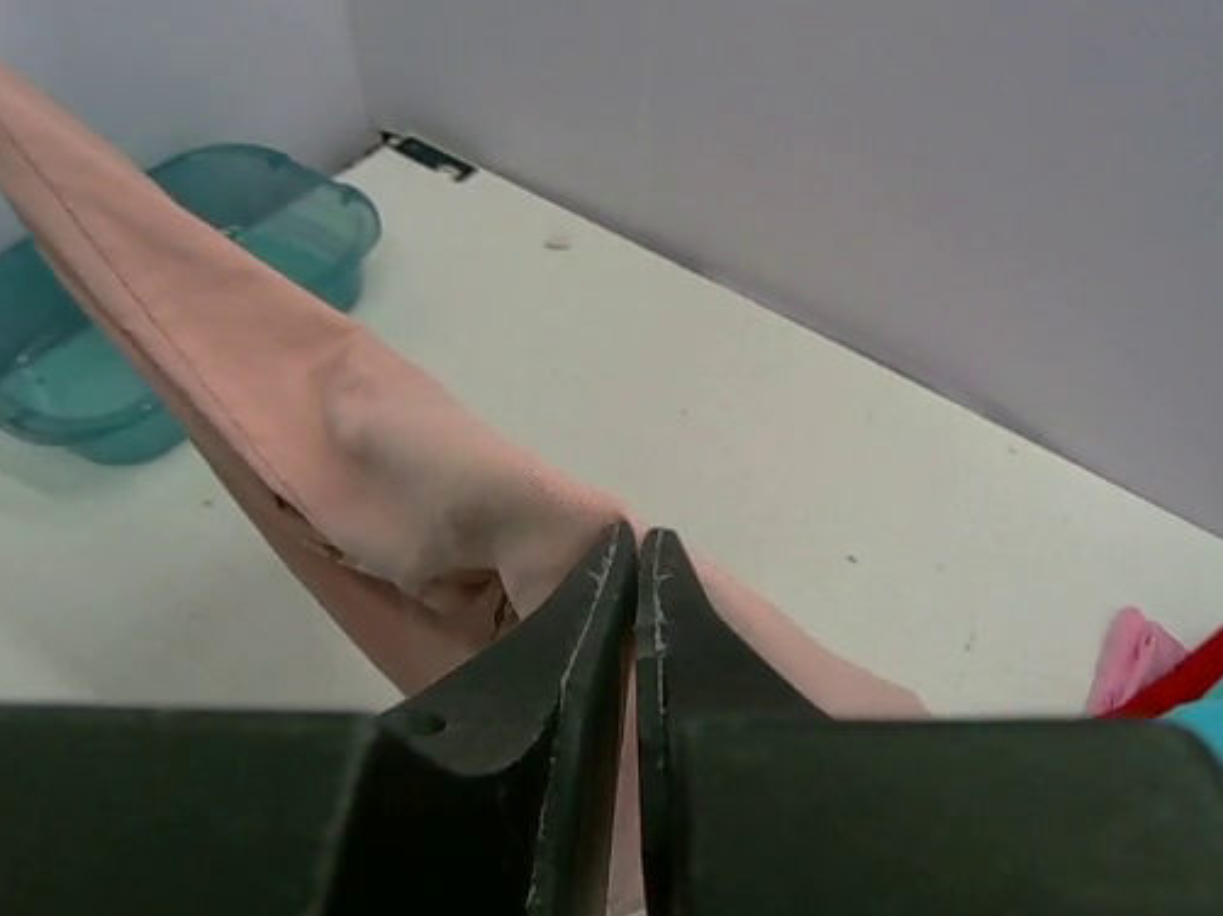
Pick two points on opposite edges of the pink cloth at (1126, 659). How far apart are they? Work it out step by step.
Actual span ≈ 7.8 cm
Edges: (1089, 697), (1160, 626)
Apparent span = √((1160 − 1089)² + (697 − 626)²) = 100 px
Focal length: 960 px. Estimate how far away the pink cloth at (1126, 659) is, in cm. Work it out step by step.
Distance = focal length × actual span / apparent span = 960 × 7.8 / 100 = 74.9 cm
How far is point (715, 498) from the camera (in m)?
0.820
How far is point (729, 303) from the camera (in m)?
0.978
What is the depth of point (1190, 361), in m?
0.757
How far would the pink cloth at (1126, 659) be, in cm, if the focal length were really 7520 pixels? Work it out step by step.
Distance = focal length × actual span / apparent span = 7520 × 7.8 / 100 = 586.6 cm
